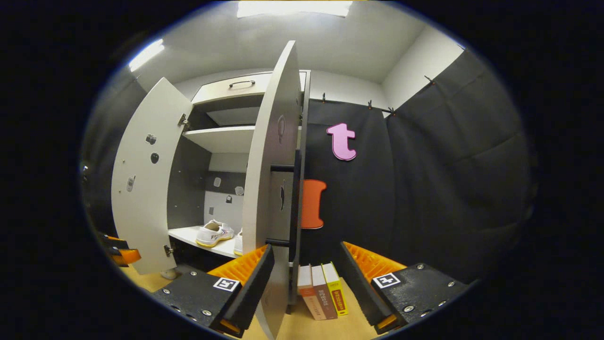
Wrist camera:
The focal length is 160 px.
Pixel (247, 70) lies at roughly 1501 millimeters from the camera.
As far as I can tell, pixel (340, 121) is 919 millimeters from the camera.
From the viewpoint of this photo, pixel (350, 92) is 1468 millimeters away.
Out of pixel (325, 186) and pixel (330, 117), the one further from the camera is pixel (330, 117).
The camera is separated from pixel (352, 117) by 928 millimeters.
Relative to the camera, pixel (373, 111) sits at a depth of 942 millimeters.
